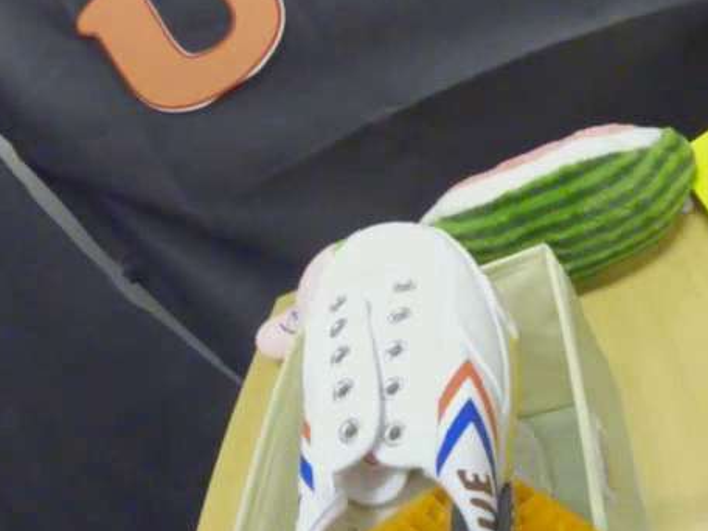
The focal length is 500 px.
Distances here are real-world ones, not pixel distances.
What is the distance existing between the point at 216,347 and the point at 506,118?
30.25 inches

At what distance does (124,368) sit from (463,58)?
0.826 m

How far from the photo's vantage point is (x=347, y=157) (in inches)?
28.17

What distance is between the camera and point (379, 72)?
24.90 inches

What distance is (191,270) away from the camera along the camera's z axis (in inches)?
36.32

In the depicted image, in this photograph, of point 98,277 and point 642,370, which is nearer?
point 642,370

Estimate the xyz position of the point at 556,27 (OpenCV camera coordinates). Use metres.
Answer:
(0.240, -0.360, 0.539)

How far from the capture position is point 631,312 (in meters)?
0.392

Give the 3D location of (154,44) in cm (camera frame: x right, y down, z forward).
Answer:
(-33.7, -38.9, 66.7)

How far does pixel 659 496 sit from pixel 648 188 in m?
0.295

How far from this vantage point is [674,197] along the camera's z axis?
15.41 inches

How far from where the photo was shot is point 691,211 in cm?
45.1

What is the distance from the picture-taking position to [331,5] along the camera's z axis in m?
0.591

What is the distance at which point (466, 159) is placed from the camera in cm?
67.8

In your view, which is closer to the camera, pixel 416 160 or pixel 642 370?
pixel 642 370

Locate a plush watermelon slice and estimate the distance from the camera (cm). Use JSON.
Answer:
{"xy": [576, 191], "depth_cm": 38.5}

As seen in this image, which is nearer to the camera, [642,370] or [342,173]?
[642,370]

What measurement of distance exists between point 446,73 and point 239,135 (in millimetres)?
322

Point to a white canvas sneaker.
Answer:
(399,370)
